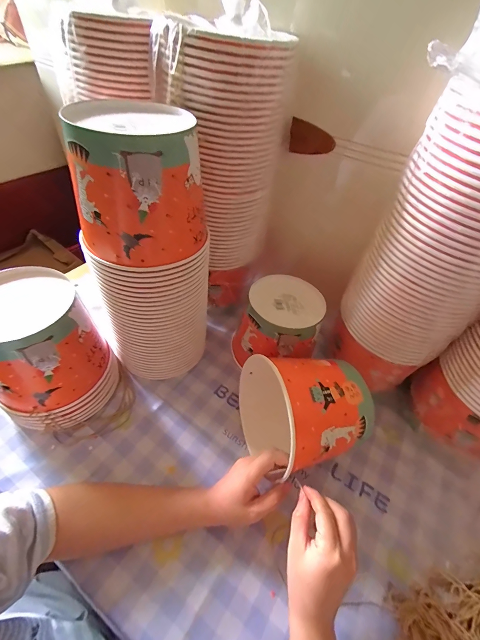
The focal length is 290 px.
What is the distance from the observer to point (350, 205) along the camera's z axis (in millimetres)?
617

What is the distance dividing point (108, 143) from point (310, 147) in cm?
31.8

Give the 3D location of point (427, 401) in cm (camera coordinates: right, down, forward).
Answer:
(29.6, 12.9, 46.0)

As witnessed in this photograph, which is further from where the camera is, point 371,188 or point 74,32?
point 371,188

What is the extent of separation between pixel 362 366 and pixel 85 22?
0.58 m

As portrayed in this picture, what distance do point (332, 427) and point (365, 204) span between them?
0.48m

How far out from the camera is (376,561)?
37.5 cm

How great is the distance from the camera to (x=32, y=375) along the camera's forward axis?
0.35 metres

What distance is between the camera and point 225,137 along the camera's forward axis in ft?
1.25

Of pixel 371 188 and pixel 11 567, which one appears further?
pixel 371 188

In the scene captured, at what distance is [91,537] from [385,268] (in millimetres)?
464

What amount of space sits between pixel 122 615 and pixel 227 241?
0.50 meters

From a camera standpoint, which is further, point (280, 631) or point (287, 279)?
point (287, 279)

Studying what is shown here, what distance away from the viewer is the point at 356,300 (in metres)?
0.43

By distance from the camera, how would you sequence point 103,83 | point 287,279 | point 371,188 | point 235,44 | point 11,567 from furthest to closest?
1. point 371,188
2. point 287,279
3. point 103,83
4. point 235,44
5. point 11,567

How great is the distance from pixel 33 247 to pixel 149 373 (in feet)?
2.42

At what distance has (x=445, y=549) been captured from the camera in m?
0.38

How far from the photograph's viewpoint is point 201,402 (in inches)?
19.66

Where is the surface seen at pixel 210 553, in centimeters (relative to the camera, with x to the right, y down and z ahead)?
(-3.6, 28.9, 35.9)

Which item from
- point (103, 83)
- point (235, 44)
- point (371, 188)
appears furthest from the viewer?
point (371, 188)

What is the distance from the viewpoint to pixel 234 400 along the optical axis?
0.50 metres

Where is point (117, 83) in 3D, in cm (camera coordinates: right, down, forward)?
(-15.8, -30.6, 37.6)

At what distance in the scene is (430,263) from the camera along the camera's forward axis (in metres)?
0.32
